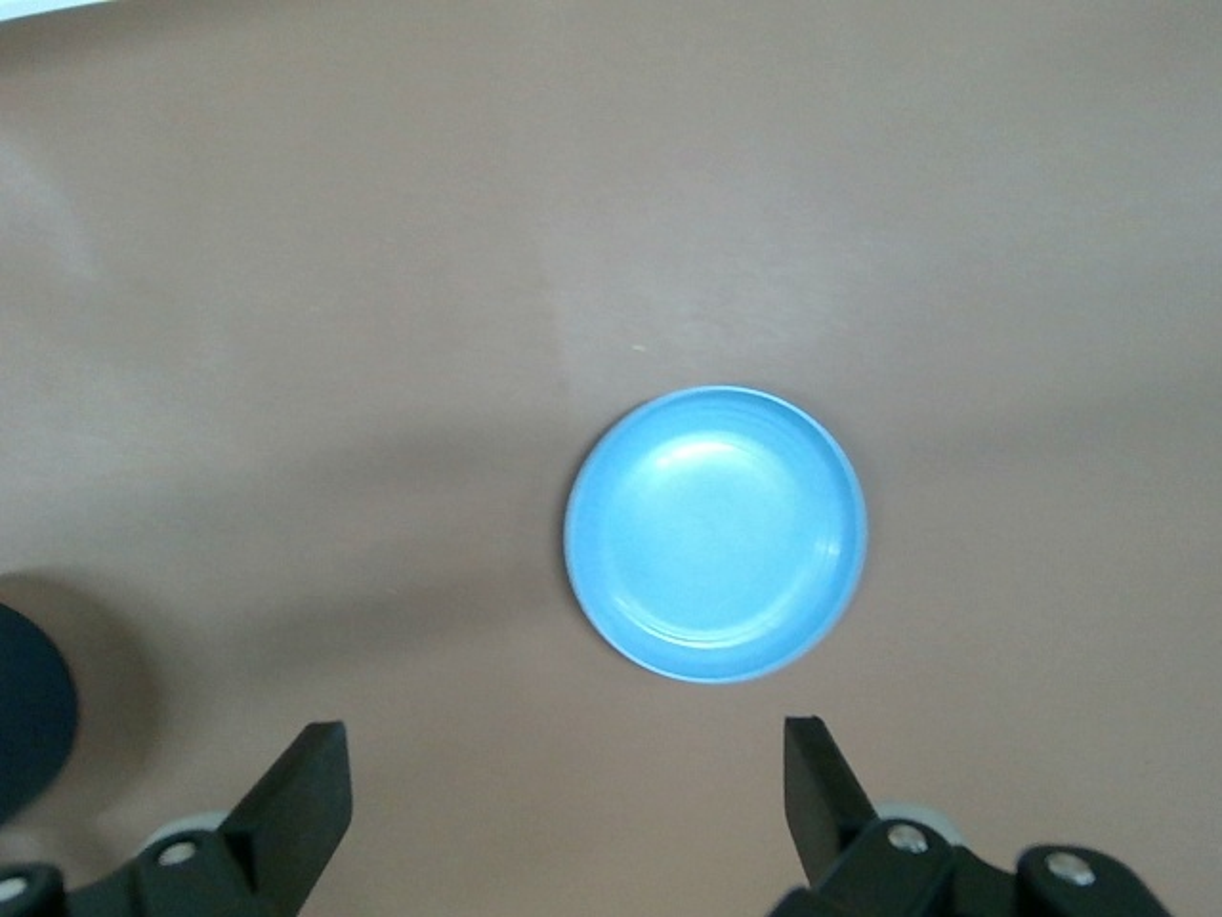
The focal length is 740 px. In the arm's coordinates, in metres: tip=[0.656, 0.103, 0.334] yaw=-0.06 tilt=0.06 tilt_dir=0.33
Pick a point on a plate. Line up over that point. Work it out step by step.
Plate: pixel (715, 520)
Going straight down, the gripper lands at: (567, 510)
Gap right in the picture: about 0.099 m
Gap up in the picture: about -0.012 m
Picture right, in the arm's axes = (cos(yaw), sin(yaw)) = (cos(-0.06), sin(-0.06)) = (0.998, -0.060)
Picture up, in the arm's axes = (-sin(yaw), cos(yaw)) = (0.060, 0.998)
Move = gap right * picture right + gap up * picture up = 0.099 * (0.998, -0.060) + (-0.012) * (0.060, 0.998) = (0.098, -0.018) m
New position = tip + move = (0.656, 0.103) + (0.098, -0.018) = (0.754, 0.085) m
Distance to move = sqrt(0.098^2 + (-0.018)^2) = 0.100 m
Lined up already (within 0.02 m)? 0.100 >= 0.02, so no
